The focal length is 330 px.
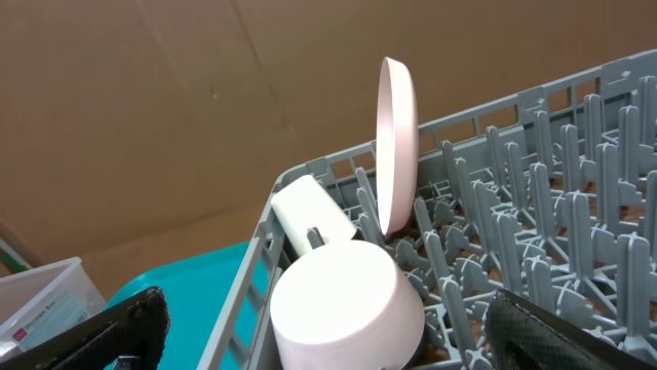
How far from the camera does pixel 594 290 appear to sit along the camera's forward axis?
0.805 feet

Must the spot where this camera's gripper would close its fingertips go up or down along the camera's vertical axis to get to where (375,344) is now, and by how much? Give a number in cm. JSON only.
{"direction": "down", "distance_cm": 6.5}

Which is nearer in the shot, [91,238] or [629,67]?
[629,67]

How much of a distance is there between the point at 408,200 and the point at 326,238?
10.5cm

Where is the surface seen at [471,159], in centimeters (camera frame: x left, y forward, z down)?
(-19.0, 43.2, -3.1)

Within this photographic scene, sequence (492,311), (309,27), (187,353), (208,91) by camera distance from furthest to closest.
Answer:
(208,91) → (309,27) → (187,353) → (492,311)

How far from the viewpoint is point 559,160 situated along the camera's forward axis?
399mm

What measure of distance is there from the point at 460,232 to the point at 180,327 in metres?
0.355

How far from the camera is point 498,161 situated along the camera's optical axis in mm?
402

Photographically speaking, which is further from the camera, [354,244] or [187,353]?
[187,353]

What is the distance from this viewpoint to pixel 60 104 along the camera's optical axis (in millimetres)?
626

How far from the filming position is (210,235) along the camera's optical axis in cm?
64.0

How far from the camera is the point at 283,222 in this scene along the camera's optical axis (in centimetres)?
36.3

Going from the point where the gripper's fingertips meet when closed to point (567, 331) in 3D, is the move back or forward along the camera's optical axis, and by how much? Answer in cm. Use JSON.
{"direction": "back", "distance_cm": 2.8}

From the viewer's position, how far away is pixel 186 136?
2.066ft

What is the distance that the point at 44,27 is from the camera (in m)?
0.561

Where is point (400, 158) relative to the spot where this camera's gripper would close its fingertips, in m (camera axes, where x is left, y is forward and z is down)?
(-0.061, 0.177, -0.055)

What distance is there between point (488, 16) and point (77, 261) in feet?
2.298

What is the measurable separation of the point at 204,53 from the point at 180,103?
10.4 centimetres

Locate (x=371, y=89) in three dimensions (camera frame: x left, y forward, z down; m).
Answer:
(-0.077, 0.560, -0.158)

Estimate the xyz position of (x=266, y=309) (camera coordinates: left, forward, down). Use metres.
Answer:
(0.053, 0.298, 0.113)

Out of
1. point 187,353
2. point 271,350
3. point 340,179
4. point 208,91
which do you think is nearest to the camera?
point 271,350

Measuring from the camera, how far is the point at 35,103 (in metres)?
0.630

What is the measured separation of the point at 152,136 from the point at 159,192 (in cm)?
12.7

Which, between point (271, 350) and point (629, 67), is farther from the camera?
point (629, 67)

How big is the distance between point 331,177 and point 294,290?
23.4 cm

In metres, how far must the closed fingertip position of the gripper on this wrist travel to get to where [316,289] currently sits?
0.153
